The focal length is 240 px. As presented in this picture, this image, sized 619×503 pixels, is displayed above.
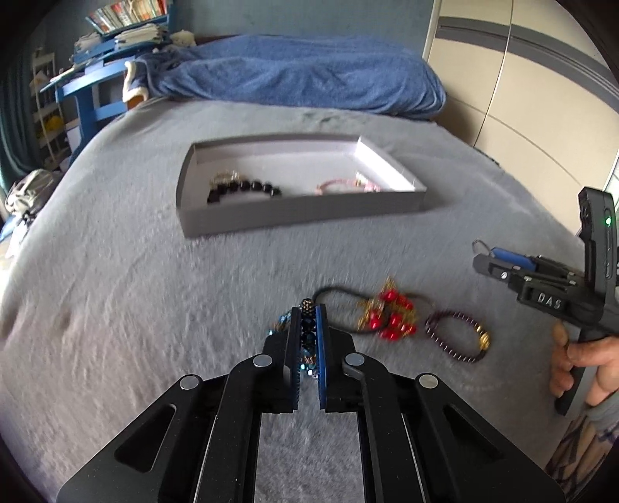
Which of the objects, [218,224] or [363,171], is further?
[363,171]

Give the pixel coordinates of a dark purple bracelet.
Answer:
(455, 334)

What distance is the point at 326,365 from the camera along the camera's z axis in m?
0.074

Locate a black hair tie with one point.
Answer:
(341, 297)

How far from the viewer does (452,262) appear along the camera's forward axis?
0.240 m

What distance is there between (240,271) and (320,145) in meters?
0.285

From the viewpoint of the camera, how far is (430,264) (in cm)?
23.3

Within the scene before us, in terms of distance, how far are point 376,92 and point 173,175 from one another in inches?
34.02

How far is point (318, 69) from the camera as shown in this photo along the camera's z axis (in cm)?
74.8

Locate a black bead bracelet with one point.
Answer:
(243, 189)

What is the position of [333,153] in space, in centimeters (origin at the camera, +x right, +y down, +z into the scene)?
(4.1, -18.0, 39.3)

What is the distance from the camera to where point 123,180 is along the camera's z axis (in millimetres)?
276

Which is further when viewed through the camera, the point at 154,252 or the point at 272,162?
the point at 272,162

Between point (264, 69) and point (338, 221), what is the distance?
0.851 metres

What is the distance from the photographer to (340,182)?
323 mm

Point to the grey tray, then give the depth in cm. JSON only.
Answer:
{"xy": [302, 210], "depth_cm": 23.6}

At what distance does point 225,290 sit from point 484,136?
5.546 ft

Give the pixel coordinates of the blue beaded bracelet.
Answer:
[307, 329]

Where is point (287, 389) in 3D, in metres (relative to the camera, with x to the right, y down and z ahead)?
(-0.007, 0.041, 0.065)

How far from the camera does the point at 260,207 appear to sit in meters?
0.215

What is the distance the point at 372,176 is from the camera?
0.353 meters

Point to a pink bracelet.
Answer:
(341,186)

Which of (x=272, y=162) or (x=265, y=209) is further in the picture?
(x=272, y=162)
